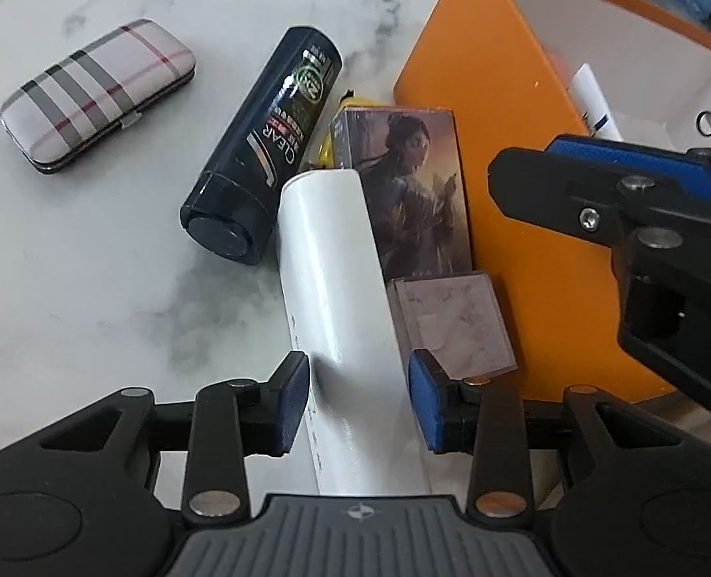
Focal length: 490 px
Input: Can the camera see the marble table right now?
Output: yes
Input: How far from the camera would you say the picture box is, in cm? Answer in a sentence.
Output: The depth of the picture box is 21.5 centimeters.
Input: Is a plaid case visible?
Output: yes
